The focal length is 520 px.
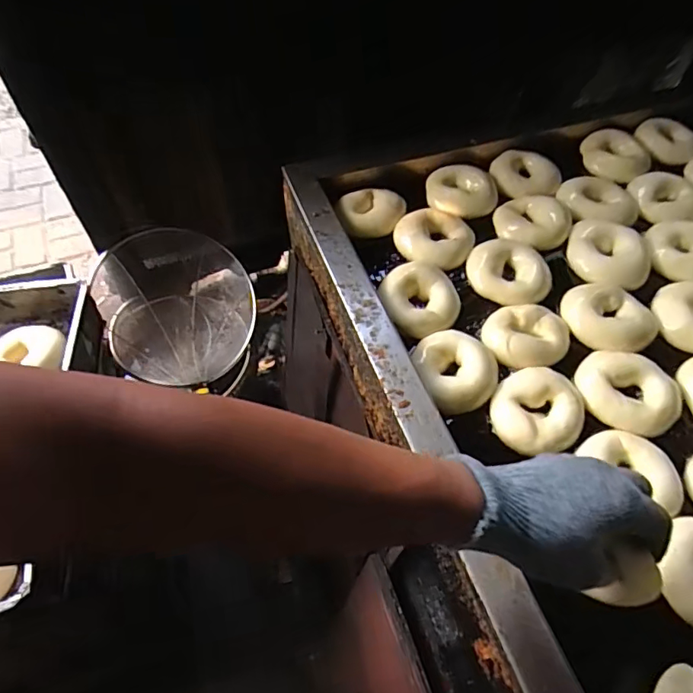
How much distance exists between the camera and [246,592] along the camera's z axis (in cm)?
110.5

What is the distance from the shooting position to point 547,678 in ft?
1.24

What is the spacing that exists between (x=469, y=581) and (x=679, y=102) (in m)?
0.82

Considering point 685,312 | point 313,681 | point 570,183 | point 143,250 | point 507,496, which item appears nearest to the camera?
point 507,496

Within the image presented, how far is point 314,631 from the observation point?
3.450ft

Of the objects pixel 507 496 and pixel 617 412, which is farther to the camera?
pixel 617 412

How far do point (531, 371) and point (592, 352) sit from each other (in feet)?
0.28

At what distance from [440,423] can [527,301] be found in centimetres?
22.3

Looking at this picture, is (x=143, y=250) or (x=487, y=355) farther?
(x=143, y=250)

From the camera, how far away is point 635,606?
40.0 cm

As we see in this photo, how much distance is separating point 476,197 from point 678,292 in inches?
11.13

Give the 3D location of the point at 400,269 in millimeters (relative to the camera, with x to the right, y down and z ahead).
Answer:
(66, -95, 639)

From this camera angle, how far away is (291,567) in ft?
3.64

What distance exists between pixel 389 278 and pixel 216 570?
2.643 feet

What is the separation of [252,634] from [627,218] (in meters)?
1.04

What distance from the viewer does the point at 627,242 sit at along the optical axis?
67.0cm

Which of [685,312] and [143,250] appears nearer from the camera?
[685,312]

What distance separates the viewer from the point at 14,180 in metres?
2.35

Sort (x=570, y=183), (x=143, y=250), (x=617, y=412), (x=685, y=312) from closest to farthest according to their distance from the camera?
(x=617, y=412)
(x=685, y=312)
(x=570, y=183)
(x=143, y=250)

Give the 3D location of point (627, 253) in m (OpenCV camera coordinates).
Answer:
(0.360, -0.120, 0.665)

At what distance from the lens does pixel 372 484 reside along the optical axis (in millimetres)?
282

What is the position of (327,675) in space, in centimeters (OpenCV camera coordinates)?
(-3.8, 63.6, 100.3)

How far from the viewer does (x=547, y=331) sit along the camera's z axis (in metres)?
0.60
